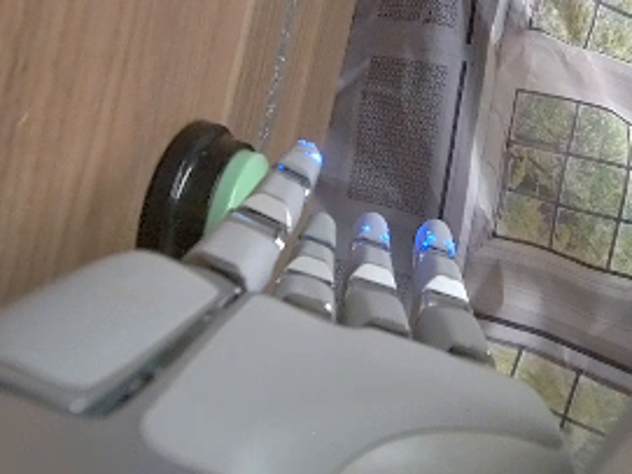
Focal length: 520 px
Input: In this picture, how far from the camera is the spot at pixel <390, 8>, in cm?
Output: 60.6 cm
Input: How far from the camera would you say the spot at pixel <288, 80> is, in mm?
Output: 417 mm
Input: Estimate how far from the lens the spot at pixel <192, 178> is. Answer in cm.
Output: 25.2 cm
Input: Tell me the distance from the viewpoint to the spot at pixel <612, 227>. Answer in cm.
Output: 51.7 cm
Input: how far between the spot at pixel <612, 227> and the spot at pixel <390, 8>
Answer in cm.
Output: 35.2 cm
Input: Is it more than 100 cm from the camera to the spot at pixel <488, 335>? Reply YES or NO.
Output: NO
